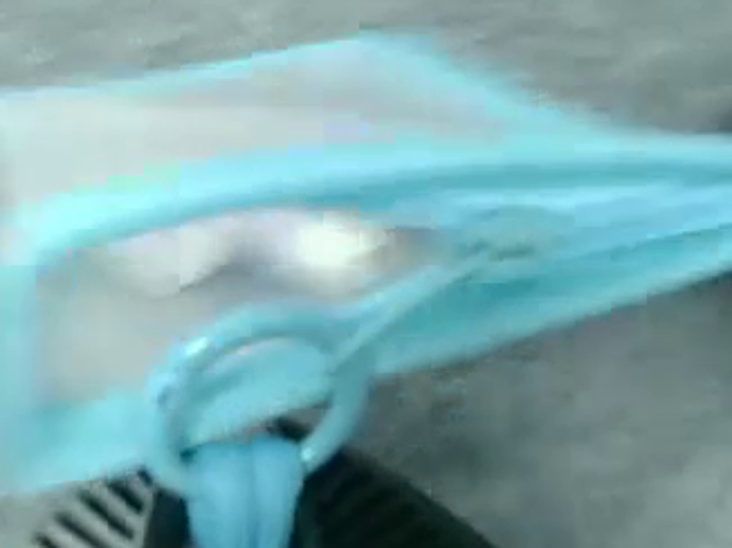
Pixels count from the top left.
Q1. Need depth of point (x=685, y=14) from the camera. Use a full sentence.
A1. The distance between the camera and point (x=685, y=14) comes out to 11.9in.

Q2. Guess how far point (x=573, y=7) is from the lens. Tell me briefly.
A2. From the lens, point (x=573, y=7) is about 12.2in away.

Q3. Please tell me the depth of point (x=566, y=66) as seen from the camera. Tell me briefly.
A3. The range from the camera to point (x=566, y=66) is 11.7in.

Q4. What is the distance between the camera and point (x=169, y=542)? Tell me briefly.
A4. In camera coordinates, point (x=169, y=542) has a depth of 4.3in.

Q5. Which is at a greater distance from the camera, point (x=396, y=461) or point (x=122, y=495)? Use a full sentence.
A5. In terms of distance to the camera, between point (x=396, y=461) and point (x=122, y=495) the larger belongs to point (x=396, y=461).

Q6. Depth estimate for point (x=600, y=43), please. Tell me briefly.
A6. The distance from the camera to point (x=600, y=43) is 11.8in.

